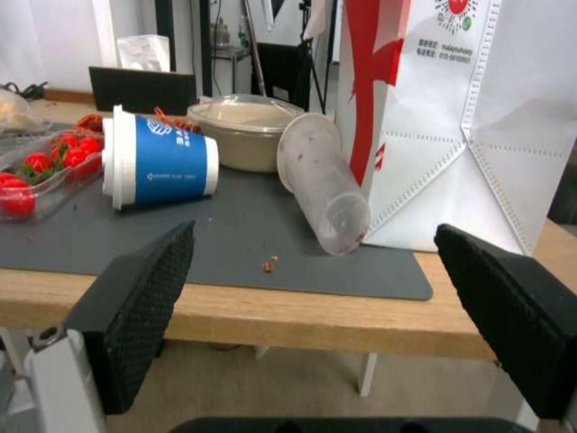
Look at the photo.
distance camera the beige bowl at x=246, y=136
Roughly 41.8 cm.

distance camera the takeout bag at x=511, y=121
Roughly 27.9 cm.

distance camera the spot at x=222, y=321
Roughly 23.5 cm.

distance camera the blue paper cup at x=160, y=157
Roughly 33.5 cm.

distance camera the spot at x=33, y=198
Roughly 31.2 cm.

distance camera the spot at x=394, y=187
Roughly 30.4 cm.

